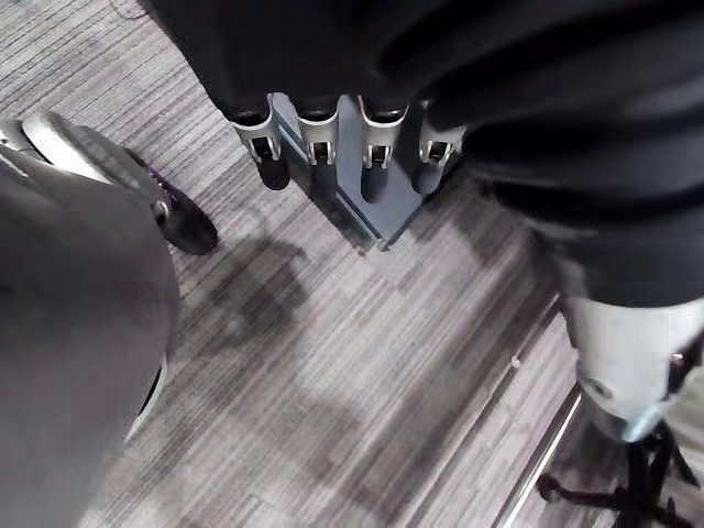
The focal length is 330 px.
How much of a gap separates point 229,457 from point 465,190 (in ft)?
2.193

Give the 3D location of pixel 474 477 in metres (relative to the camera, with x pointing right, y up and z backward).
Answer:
(0.255, -0.460, -0.759)

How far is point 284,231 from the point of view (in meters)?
0.574

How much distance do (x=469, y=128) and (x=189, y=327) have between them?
0.552 metres

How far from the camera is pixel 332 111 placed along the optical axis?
13.1 cm

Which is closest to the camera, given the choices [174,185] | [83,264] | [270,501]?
[83,264]

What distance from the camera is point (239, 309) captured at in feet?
1.815

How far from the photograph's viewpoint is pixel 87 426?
14.6 cm

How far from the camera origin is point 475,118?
0.220ft

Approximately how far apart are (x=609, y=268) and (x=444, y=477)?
0.799m

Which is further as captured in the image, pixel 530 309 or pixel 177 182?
pixel 530 309

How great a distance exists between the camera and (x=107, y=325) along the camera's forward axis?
16.5 centimetres

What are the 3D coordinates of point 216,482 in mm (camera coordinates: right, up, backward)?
(-238, -341, -549)

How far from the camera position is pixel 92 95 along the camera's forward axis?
1.538 feet

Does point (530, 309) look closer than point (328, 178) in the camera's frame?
No

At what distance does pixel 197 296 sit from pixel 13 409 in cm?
44.9

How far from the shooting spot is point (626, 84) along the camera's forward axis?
4.8 centimetres

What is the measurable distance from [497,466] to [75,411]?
0.874 meters

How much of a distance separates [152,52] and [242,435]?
60.7cm

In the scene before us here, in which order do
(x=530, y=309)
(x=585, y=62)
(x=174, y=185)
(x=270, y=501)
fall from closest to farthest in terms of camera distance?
(x=585, y=62) → (x=174, y=185) → (x=270, y=501) → (x=530, y=309)

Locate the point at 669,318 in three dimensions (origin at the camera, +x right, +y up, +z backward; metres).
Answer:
(0.079, -0.012, -0.087)

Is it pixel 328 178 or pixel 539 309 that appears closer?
pixel 328 178

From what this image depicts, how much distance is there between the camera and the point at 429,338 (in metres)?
0.696
